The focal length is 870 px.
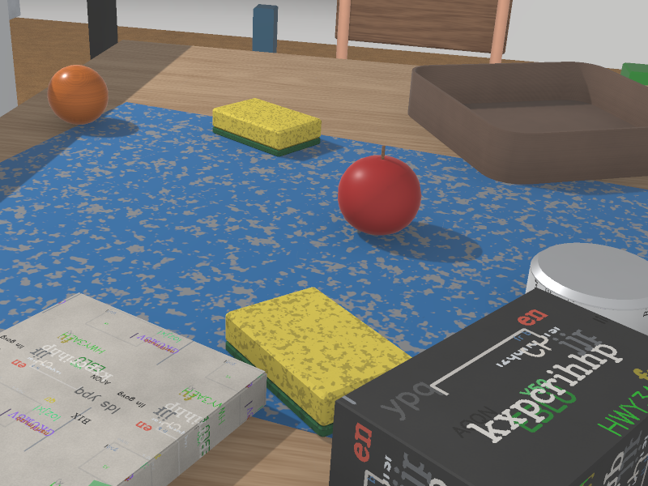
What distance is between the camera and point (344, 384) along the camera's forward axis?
43.6 cm

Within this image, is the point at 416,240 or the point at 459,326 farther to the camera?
the point at 416,240

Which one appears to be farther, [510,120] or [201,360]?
[510,120]

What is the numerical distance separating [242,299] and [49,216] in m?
0.190

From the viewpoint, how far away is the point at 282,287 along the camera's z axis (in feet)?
1.885

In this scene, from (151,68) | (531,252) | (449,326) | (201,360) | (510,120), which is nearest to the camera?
(201,360)

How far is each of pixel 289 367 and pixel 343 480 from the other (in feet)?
0.277

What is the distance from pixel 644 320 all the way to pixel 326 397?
0.212m

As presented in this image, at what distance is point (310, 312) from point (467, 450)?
17.5 centimetres

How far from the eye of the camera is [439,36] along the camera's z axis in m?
2.134

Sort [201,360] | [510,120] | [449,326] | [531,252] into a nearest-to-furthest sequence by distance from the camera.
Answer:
[201,360]
[449,326]
[531,252]
[510,120]

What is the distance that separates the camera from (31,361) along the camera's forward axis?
0.447m

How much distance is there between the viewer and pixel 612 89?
96.6 cm

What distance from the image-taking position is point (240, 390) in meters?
0.434

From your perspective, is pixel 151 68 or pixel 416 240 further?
pixel 151 68

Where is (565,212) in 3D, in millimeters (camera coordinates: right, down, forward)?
(199, -25, 717)

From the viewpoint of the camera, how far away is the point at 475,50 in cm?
213.5

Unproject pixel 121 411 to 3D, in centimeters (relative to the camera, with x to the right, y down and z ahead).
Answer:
(-9.6, 8.0, 41.4)

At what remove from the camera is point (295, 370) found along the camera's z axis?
44.5 centimetres

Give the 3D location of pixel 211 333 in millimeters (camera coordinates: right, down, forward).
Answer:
(-67, 54, 519)

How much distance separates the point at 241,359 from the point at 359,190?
186 millimetres

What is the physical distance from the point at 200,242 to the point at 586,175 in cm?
36.5

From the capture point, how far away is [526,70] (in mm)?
982
